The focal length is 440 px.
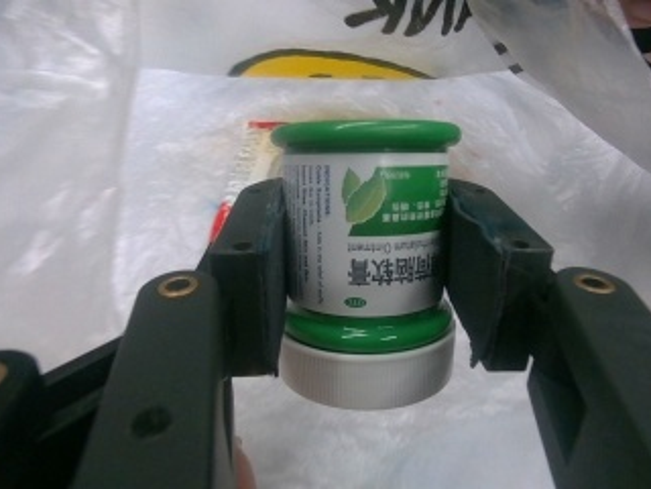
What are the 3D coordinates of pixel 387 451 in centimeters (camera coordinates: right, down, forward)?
(2.4, 7.9, 16.8)

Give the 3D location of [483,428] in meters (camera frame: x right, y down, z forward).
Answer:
(0.064, 0.074, 0.175)

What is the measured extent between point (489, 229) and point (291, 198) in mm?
42

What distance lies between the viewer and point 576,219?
253mm

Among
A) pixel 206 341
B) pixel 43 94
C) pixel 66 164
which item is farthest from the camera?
pixel 43 94

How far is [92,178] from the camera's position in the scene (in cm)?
24.3

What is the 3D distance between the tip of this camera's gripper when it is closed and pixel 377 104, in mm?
223

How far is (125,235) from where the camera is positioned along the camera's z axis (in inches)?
8.74

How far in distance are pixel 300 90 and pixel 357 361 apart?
25.7 cm

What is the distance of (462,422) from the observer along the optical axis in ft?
0.580

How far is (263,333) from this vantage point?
82 millimetres

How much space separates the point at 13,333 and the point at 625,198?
33.3 centimetres

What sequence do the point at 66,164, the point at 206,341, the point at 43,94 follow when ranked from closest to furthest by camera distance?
the point at 206,341 < the point at 66,164 < the point at 43,94

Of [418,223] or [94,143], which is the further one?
[94,143]

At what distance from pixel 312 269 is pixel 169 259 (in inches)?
5.48

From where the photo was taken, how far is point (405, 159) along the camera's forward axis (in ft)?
0.294

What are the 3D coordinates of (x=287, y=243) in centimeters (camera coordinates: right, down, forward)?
(-0.8, 0.0, 10.1)

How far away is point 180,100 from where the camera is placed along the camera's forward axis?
0.293 meters

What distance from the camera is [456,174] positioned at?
269 millimetres

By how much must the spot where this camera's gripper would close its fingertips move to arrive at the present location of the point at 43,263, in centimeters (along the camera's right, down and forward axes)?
(-13.9, 1.3, 10.1)

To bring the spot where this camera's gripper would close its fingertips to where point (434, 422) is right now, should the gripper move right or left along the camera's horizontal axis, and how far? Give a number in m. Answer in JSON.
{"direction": "right", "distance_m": 0.036}

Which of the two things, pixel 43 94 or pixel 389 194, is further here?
pixel 43 94

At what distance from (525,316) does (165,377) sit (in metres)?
0.061

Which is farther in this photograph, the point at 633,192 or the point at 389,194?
the point at 633,192

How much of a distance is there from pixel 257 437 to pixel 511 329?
0.399ft

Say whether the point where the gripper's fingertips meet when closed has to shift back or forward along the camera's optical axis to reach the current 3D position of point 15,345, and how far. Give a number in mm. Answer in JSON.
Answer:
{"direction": "forward", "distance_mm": 76}

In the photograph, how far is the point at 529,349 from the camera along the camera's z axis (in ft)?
0.266
